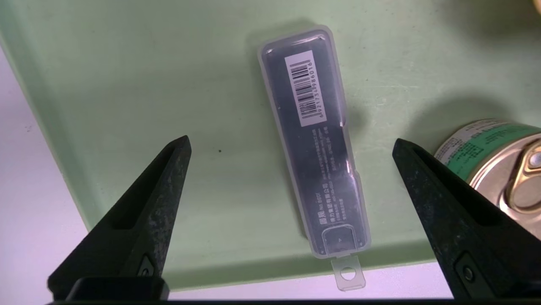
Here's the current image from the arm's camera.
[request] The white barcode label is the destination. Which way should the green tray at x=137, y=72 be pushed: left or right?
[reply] Right
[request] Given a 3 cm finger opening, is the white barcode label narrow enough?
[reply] Yes
